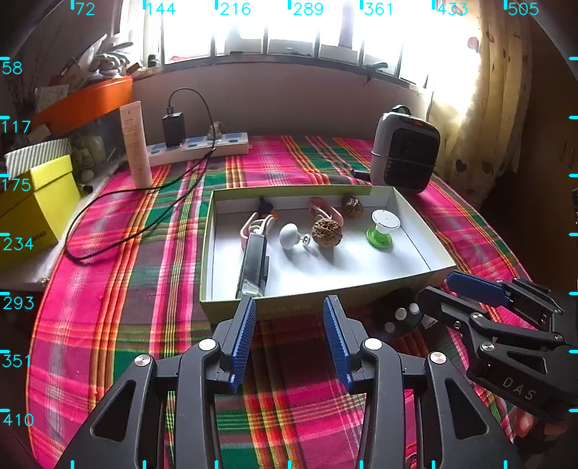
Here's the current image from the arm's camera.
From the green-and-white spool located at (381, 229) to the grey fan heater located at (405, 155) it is one hundred fifty-four millimetres.
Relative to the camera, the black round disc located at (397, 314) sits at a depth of one hundred fifty-seven millimetres.
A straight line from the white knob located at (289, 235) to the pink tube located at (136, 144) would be two hundred seventy-four millimetres long.
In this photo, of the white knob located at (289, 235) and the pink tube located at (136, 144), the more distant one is the pink tube.
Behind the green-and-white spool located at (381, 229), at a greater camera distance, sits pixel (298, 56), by one hundred ninety-eight millimetres.
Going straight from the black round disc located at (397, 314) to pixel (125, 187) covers four hundred forty millimetres.
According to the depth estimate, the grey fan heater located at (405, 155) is two hundred ninety millimetres from the camera.
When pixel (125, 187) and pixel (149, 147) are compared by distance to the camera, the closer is pixel (125, 187).
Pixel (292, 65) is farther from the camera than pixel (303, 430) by three hundred thirty-two millimetres.
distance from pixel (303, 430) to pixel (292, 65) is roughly six hundred eighty-four millimetres
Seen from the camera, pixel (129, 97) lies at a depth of three hundred fifty-two millimetres.
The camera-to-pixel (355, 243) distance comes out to two hundred forty-three millimetres.
